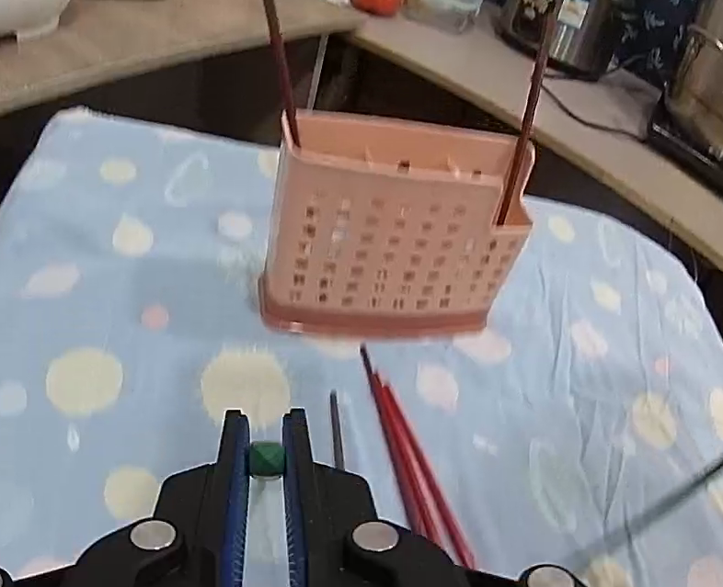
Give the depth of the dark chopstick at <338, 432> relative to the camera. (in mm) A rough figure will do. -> 366
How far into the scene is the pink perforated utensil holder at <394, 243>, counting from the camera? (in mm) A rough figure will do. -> 377
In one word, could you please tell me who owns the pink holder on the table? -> Unknown
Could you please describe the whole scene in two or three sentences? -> A pink perforated holder with two dark sticks standing in it sits on a light blue tablecloth with a spotted pattern, and several more thin sticks lie in front of it. The gripper's dark jaws are at the bottom of the view, with a small green piece between them. Behind the table are countertops with some kitchen items on them.
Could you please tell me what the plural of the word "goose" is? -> The plural of "goose" is "geese".
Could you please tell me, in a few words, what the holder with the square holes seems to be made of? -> It seems to be plastic.
